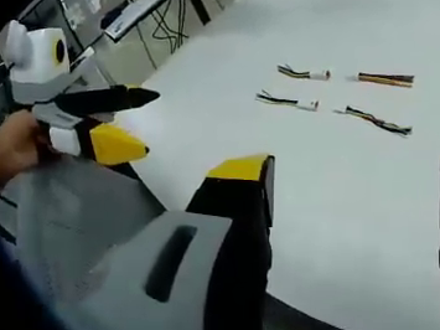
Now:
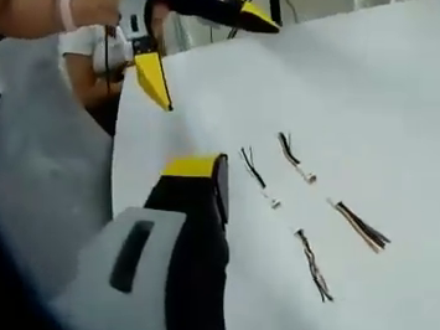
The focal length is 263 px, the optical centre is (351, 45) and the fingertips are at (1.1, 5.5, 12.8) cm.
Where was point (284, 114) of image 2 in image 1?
[270, 57]
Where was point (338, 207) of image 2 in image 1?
[360, 77]
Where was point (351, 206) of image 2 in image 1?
[367, 72]
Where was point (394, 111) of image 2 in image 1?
[351, 13]
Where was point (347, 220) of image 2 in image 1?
[371, 81]
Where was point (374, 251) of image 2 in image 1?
[406, 87]
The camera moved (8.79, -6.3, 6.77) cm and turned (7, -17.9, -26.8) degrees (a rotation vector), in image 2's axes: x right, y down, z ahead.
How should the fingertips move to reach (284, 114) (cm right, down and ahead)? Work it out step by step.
Match in image 1: (270, 57)
Lens distortion: small
Corrected for the turn = (270, 57) rotated by (-7, 17.9, 26.8) degrees = (347, 69)
Shift in x = 347 - 284 = 63 px
Pixels from centre = 347 - 351 = -4 px
Depth = (focal length * move right - pixels from centre * move ahead) / shift = (263 * 8.79 - (-4) * 6.77) / 63 = (2311.77 - (-27.08)) / 63 = 2338.85 / 63 = 37.1 cm
Right of the camera ~ -9.9 cm
Down from the camera ~ 10.3 cm
Offset = (right, down, depth) - fingertips = (-9.9, 10.3, 37.1) - (1.1, 5.5, 12.8) = (-11.0, 4.8, 24.3) cm
Between the fingers? no
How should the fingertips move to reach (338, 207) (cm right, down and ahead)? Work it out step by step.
Match in image 1: (360, 77)
Lens distortion: noticeable, but triangulation still works here
Corrected for the turn = (360, 77) rotated by (-7, 17.9, 26.8) degrees = (419, 132)
Shift in x = 419 - 338 = 81 px
Pixels from centre = 419 - 351 = 68 px
Depth = (focal length * move right - pixels from centre * move ahead) / shift = (263 * 8.79 - 68 * 6.77) / 81 = (2311.77 - 460.36) / 81 = 1851.41 / 81 = 22.9 cm
Right of the camera ~ -1.3 cm
Down from the camera ~ 16.5 cm
Offset = (right, down, depth) - fingertips = (-1.3, 16.5, 22.9) - (1.1, 5.5, 12.8) = (-2.4, 11.0, 10.1) cm
Between the fingers? no
